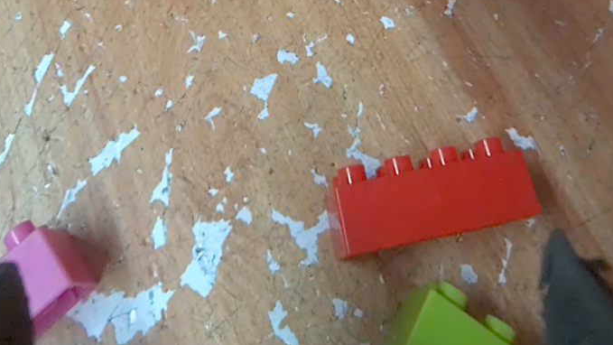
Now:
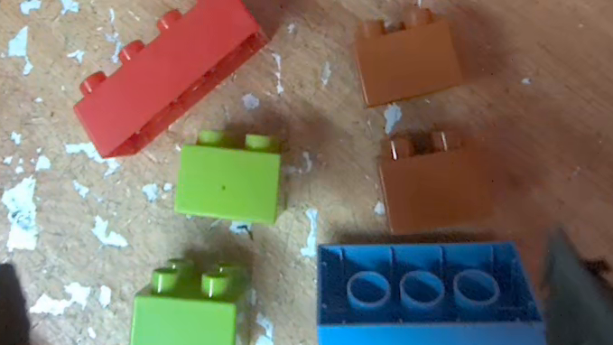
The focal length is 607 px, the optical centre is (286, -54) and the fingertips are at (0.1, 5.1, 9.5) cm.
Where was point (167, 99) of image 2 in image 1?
[424, 233]
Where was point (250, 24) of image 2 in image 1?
[533, 207]
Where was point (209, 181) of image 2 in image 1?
out of view
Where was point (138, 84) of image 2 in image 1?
[399, 201]
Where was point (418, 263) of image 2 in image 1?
out of view
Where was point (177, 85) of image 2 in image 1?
[438, 224]
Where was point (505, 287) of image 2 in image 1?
out of view
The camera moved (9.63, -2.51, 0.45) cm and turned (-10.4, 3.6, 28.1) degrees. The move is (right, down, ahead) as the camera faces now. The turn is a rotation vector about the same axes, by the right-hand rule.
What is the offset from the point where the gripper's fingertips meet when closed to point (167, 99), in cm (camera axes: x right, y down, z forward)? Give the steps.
Match in image 1: (424, 233)
Lens distortion: small
Without the rotation = (424, 233) rotated by (10.4, -3.6, -28.1) degrees = (464, 27)
Disparity in x = 464 − 167 = 297 px
Pixels from centre = 464 − 286 = 178 px
Depth = (focal length × move right − pixels from centre × move ahead) / disparity = (607 × 9.63 − 178 × 0.45) / 297 = (5845.41 − 80.1) / 297 = 5765.31 / 297 = 19.4 cm
Right of the camera ≈ -3.8 cm
Down from the camera ≈ 4.6 cm
From the fingertips = (right, down, depth) − fingertips = (-3.8, 4.6, 19.4) − (0.1, 5.1, 9.5) = (-3.9, -0.5, 9.9) cm
Would closing now pinch that exact spot? no
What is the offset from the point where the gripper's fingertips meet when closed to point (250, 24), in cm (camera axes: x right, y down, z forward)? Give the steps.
Match in image 1: (533, 207)
Lens distortion: small
Without the rotation = (533, 207) rotated by (10.4, -3.6, -28.1) degrees = (543, -42)
Disparity in x = 543 − 250 = 293 px
Pixels from centre = 543 − 286 = 257 px
Depth = (focal length × move right − pixels from centre × move ahead) / disparity = (607 × 9.63 − 257 × 0.45) / 293 = (5845.41 − 115.65) / 293 = 5729.76 / 293 = 19.6 cm
Right of the camera ≈ -1.1 cm
Down from the camera ≈ 2.3 cm
From the fingertips = (right, down, depth) − fingertips = (-1.1, 2.3, 19.6) − (0.1, 5.1, 9.5) = (-1.2, -2.8, 10.1) cm
Would closing now pinch that exact spot? no
